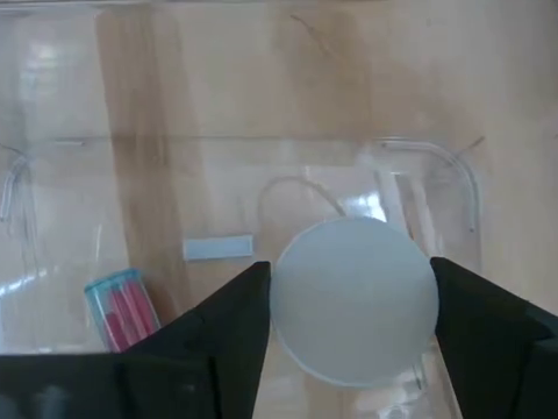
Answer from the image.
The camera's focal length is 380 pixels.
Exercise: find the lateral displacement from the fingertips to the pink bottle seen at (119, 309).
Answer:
Just about 0.090 m to the left.
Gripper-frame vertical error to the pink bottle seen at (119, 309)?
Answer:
Move the gripper 0.042 m down.
